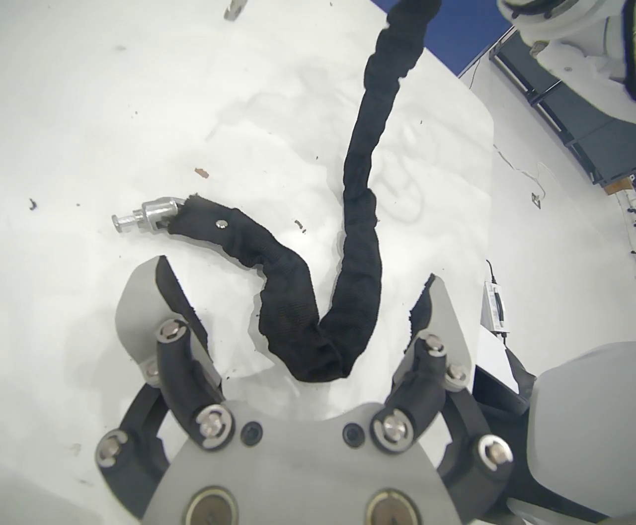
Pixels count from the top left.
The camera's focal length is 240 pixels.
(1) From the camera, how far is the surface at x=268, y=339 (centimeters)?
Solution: The camera is 14.4 centimetres from the surface at x=268, y=339.
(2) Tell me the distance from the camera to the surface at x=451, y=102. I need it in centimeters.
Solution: Roughly 38.5 centimetres from the viewpoint.
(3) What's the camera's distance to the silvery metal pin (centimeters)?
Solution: Looks like 14.0 centimetres.
